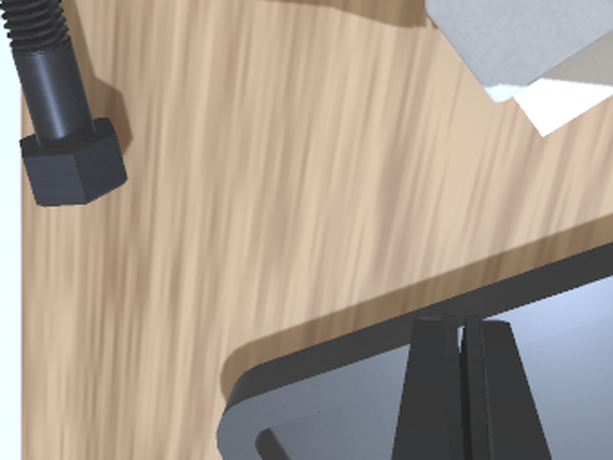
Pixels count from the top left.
1. Lateral shift needed to align the end effector with the plug at <528, 11>?
About 1.2 cm to the right, I think.
2. Looking down the gripper's axis, how far ahead of the tips is the plug at <528, 11>?
4.8 cm.
3. Depth to the tray at <592, 402>, please.
17.3 cm.
